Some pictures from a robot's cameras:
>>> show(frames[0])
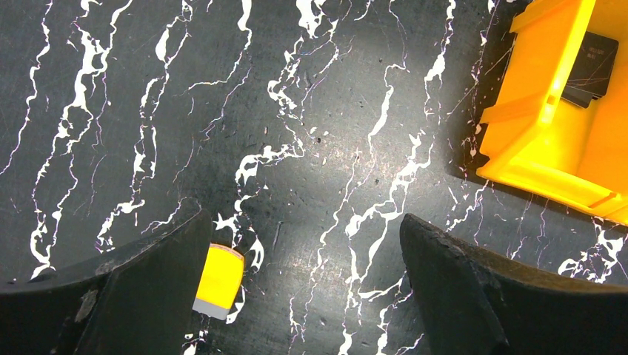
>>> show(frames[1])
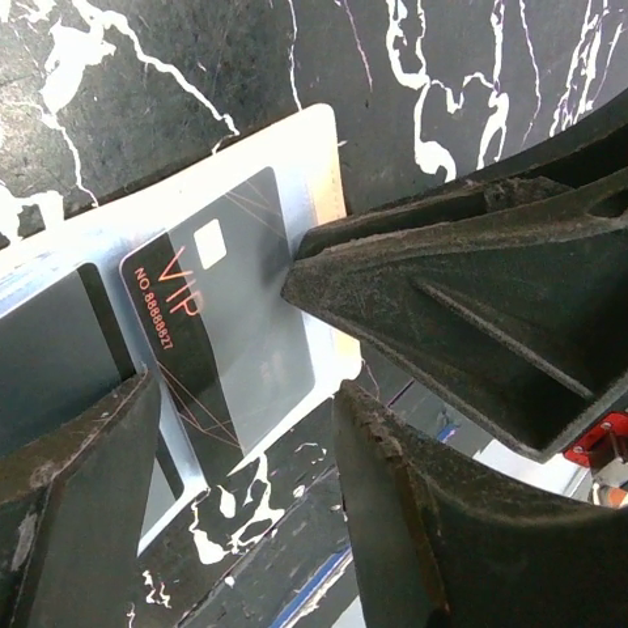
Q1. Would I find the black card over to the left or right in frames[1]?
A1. Left

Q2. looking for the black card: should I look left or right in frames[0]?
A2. Right

